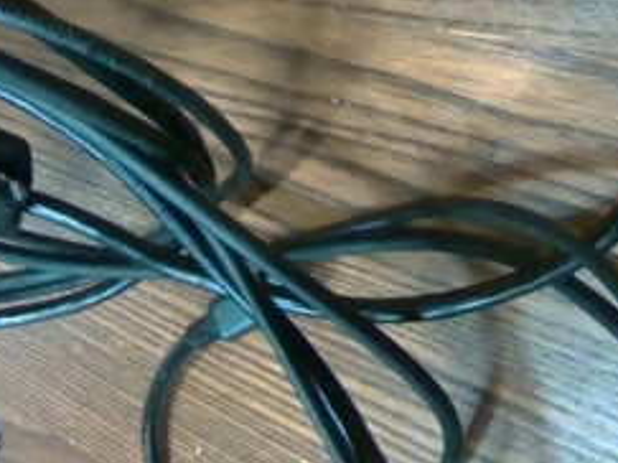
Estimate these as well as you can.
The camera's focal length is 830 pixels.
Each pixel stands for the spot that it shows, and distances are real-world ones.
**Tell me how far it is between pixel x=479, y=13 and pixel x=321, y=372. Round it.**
About 0.07 m.

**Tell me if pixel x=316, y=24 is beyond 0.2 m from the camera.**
no

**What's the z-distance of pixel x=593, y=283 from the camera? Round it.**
Close to 0.15 m.

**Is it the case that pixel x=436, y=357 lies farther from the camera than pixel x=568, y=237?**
yes

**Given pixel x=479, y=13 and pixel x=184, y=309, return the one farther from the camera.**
Probably pixel x=184, y=309.

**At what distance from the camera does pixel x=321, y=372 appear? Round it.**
Pixel x=321, y=372 sits about 0.14 m away.

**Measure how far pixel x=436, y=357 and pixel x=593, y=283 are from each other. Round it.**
My estimate is 0.04 m.

